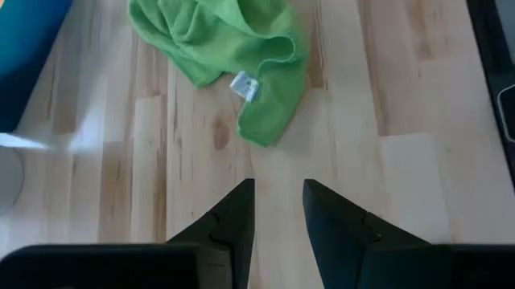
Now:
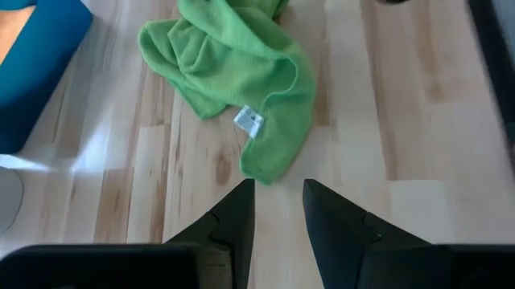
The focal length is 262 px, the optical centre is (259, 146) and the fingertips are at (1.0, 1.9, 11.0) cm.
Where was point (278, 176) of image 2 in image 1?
[274, 139]
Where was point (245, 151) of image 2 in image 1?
[242, 115]
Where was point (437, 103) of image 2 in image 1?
[427, 60]
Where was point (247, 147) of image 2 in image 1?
[243, 111]
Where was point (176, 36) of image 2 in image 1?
[167, 5]
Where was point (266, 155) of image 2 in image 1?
[262, 118]
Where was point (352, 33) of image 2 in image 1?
out of view
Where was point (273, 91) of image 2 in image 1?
[267, 58]
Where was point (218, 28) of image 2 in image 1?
out of view
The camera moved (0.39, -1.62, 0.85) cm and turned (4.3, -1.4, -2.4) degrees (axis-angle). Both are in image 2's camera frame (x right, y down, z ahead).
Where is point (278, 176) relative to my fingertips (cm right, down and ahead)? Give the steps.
Match in image 1: (274, 139)
Lens distortion: small
With the camera's turn undone = (274, 139) rotated by (-4.3, 1.4, 2.4) degrees = (280, 159)
Parallax in y = 159 - 176 = -17 px
Pixels from centre = 159 - 146 = 13 px
Depth = (focal length * move down - pixels from centre * move ahead) / parallax = (262 * (-1.62) - 13 * 0.85) / (-17) = (-424.44 - 11.05) / (-17) = -435.49 / (-17) = 25.6 cm
Right of the camera = (x - centre x) * depth / focal length = (278 - 259) * 25.6 / 262 = 1.9 cm
Down from the camera = (y - centre y) * depth / focal length = (176 - 146) * 25.6 / 262 = 2.9 cm
Offset = (right, down, depth) - fingertips = (1.9, 2.9, 25.6) - (1.0, 1.9, 11.0) = (0.9, 1.0, 14.6) cm
Between the fingers? no
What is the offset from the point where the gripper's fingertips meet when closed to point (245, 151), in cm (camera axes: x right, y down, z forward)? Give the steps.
Match in image 1: (242, 115)
Lens distortion: small
With the camera's turn undone = (242, 115) rotated by (-4.3, 1.4, 2.4) degrees = (249, 134)
Parallax in y = 134 - 151 = -17 px
Pixels from centre = 134 - 146 = -12 px
Depth = (focal length * move down - pixels from centre * move ahead) / parallax = (262 * (-1.62) - (-12) * 0.85) / (-17) = (-424.44 - (-10.2)) / (-17) = -414.24 / (-17) = 24.4 cm
Right of the camera = (x - centre x) * depth / focal length = (245 - 259) * 24.4 / 262 = -1.3 cm
Down from the camera = (y - centre y) * depth / focal length = (151 - 146) * 24.4 / 262 = 0.5 cm
Offset = (right, down, depth) - fingertips = (-1.3, 0.5, 24.4) - (1.0, 1.9, 11.0) = (-2.3, -1.4, 13.4) cm
Between the fingers? no
